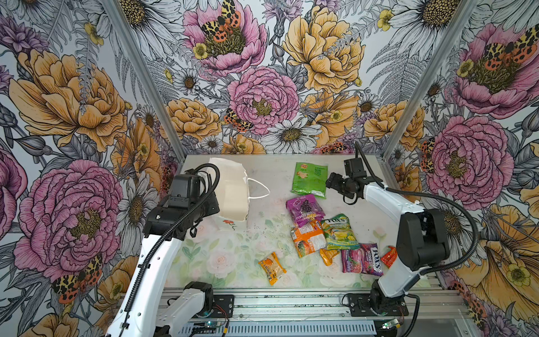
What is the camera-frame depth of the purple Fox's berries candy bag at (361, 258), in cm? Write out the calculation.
Real size ≈ 10.8 cm
Opposite edges: (361, 244), (361, 273)
Size in the image = 273 - 244 = 29 px
Focal length ≈ 210 px
Depth = focal length · real size / size in the image = 210 · 10.8 / 29 = 78.2 cm
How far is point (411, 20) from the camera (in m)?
0.778
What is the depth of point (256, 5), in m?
0.741
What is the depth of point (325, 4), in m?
0.743
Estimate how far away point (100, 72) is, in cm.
67.9
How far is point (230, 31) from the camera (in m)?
0.794
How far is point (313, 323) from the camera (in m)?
0.731
